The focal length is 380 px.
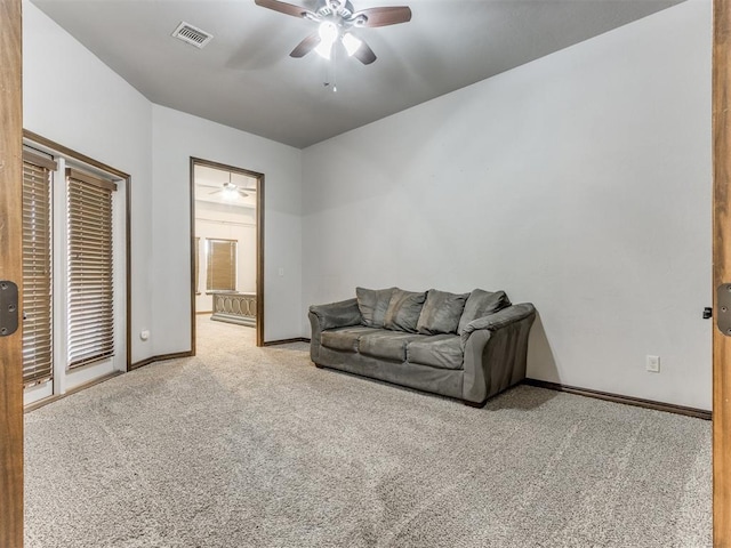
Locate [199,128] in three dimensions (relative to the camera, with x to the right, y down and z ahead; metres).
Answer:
(-2.01, -1.76, 4.62)

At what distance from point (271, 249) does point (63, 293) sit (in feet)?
8.37

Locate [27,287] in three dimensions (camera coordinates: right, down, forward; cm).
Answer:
(-247, 10, 279)

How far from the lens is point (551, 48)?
323 centimetres

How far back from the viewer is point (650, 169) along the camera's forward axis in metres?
2.84

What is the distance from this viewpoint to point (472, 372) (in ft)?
9.30

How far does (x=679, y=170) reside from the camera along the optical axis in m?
2.73

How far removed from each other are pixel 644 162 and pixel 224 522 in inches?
138

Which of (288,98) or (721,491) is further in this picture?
(288,98)

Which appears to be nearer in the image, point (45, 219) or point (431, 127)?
point (45, 219)

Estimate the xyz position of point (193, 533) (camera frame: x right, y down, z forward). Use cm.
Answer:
(-66, 100, 147)

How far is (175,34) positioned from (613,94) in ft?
11.4

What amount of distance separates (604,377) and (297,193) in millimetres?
4431

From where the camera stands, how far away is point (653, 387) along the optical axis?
2836 millimetres

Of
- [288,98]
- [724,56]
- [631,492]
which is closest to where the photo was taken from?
[724,56]

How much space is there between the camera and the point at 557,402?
9.73 feet

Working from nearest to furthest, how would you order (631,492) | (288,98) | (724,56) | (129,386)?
(724,56) → (631,492) → (129,386) → (288,98)

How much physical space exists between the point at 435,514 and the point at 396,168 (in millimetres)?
3690

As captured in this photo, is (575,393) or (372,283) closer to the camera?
(575,393)

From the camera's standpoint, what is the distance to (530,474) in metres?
1.90

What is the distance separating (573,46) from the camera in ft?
10.5

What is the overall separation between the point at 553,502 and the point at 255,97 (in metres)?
4.25

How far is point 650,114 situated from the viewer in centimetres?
285
